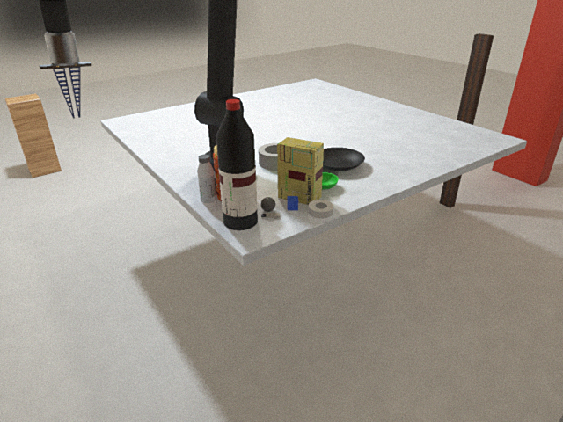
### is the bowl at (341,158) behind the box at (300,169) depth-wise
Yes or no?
Yes.

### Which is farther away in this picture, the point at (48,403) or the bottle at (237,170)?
The point at (48,403).

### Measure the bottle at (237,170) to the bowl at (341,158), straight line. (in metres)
Roughly 0.54 meters.

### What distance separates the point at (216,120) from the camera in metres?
Roughly 1.25 meters.

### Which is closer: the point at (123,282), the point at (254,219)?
The point at (254,219).

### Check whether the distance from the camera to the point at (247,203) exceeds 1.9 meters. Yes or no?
No.

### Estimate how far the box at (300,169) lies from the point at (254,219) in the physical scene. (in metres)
Roughly 0.18 meters.

